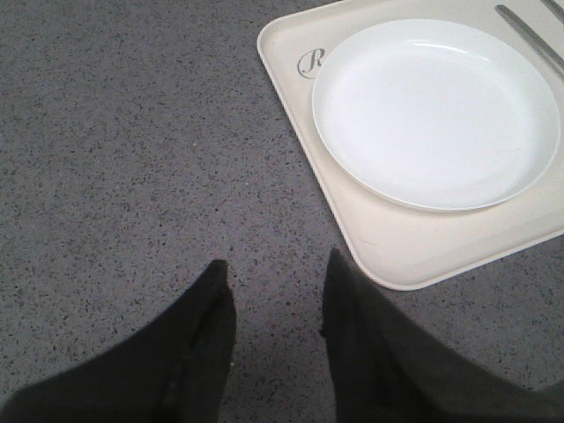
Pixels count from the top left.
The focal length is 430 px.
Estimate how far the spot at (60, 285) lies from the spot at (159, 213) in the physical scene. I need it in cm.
Best guess: 7.9 centimetres.
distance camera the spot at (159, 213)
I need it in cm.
31.4 centimetres from the camera.
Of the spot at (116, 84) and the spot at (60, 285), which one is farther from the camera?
That would be the spot at (116, 84).
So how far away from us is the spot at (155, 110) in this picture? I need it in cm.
Around 36.1 centimetres.
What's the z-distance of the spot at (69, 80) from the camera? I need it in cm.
I'd say 37.9 centimetres.
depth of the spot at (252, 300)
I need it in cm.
The depth is 28.2 centimetres.
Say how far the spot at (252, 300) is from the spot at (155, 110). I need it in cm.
Approximately 18.2 centimetres.
